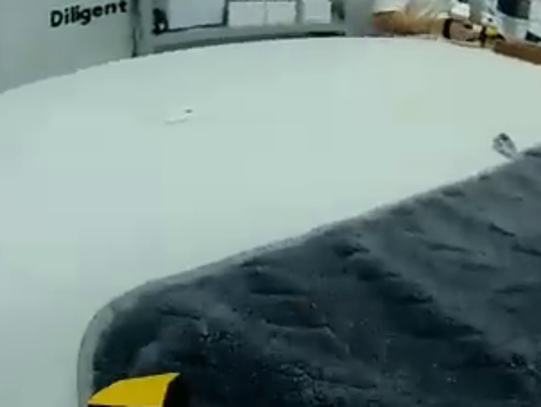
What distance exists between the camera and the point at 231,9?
2124 mm

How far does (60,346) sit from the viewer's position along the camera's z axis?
5.73 inches

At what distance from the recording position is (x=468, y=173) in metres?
0.269

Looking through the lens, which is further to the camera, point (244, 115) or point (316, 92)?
point (316, 92)

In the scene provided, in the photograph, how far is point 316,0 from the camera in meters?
2.446

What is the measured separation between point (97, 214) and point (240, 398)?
0.570 ft

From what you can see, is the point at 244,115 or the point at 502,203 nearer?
the point at 502,203

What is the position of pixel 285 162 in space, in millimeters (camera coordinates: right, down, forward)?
(11, -32, 294)

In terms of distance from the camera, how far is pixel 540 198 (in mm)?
218

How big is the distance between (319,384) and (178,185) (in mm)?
185

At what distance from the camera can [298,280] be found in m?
0.166

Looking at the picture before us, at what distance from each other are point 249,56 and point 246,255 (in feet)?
2.255

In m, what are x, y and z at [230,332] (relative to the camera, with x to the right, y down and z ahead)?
(-0.017, 0.049, 0.142)

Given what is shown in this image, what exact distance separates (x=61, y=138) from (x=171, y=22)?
6.453 feet

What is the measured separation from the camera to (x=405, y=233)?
7.59 inches

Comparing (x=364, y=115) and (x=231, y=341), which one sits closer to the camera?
(x=231, y=341)

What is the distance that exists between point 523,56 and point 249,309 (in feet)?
4.524

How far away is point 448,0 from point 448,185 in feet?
4.876

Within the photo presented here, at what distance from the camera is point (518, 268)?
159 millimetres

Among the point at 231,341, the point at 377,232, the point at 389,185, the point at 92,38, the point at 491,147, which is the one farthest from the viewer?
the point at 92,38

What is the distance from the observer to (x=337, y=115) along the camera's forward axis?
1.289ft

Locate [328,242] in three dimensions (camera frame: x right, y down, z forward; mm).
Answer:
(29, 20, 189)

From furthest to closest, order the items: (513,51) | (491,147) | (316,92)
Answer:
1. (513,51)
2. (316,92)
3. (491,147)
